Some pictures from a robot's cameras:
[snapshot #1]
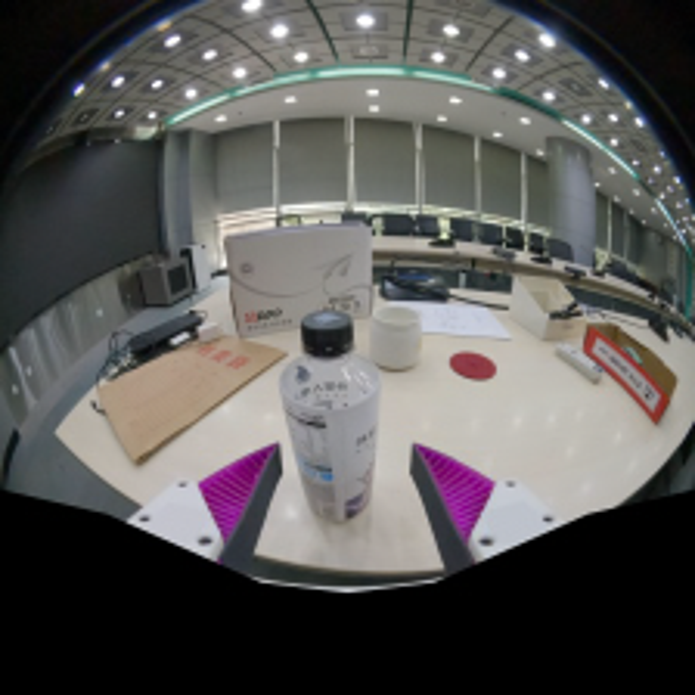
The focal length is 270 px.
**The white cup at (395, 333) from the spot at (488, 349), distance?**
~23.8 centimeters

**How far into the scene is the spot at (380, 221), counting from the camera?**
~460.6 centimeters

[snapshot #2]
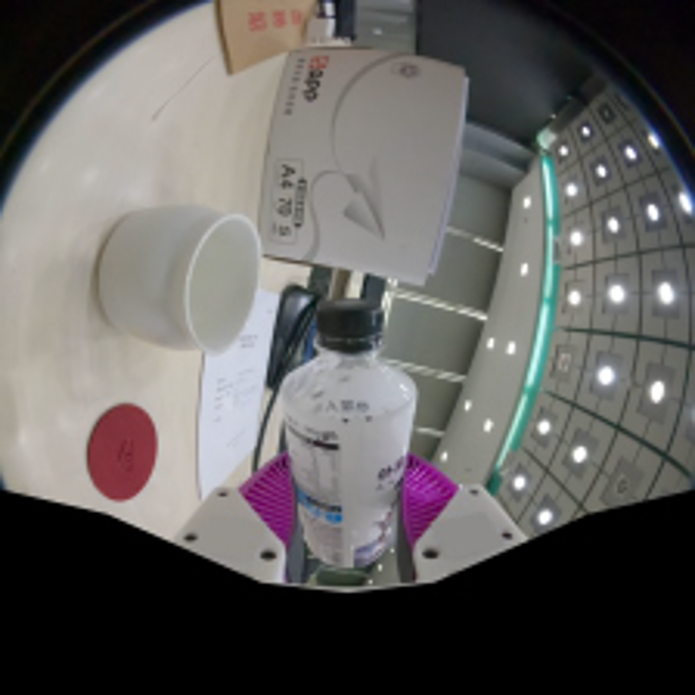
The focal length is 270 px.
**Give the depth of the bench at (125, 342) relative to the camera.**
~14.6 centimeters

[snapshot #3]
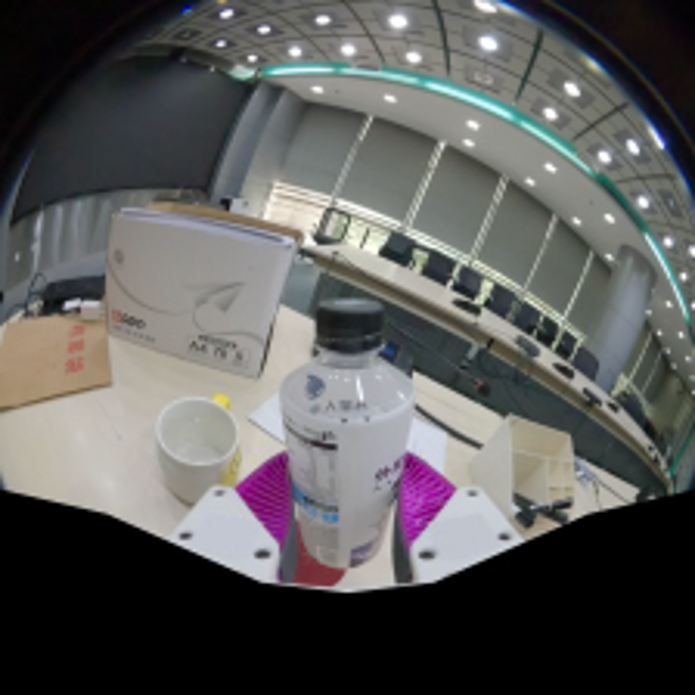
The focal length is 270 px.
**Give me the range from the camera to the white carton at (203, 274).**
~31.7 centimeters

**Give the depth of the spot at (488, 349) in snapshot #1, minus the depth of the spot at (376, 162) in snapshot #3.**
-358.2 centimeters

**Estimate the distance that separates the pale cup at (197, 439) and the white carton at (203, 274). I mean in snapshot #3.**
~21.1 centimeters

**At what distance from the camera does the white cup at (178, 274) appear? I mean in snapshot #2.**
~10.0 centimeters

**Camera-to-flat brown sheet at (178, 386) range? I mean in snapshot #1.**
~39.8 centimeters

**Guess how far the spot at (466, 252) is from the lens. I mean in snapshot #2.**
~458.6 centimeters

